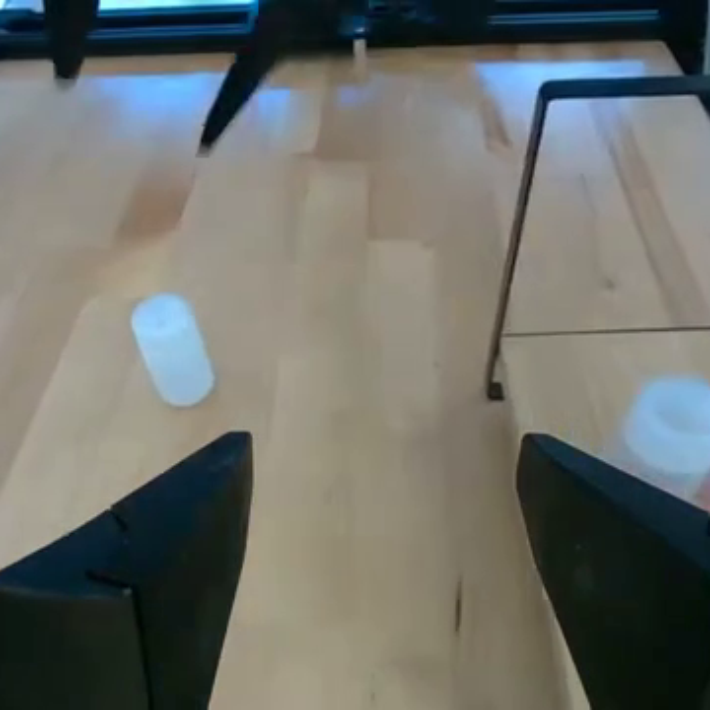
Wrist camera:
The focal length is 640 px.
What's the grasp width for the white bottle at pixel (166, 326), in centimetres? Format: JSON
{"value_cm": 3.2}
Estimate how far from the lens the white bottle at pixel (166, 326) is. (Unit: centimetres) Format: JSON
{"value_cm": 33.1}
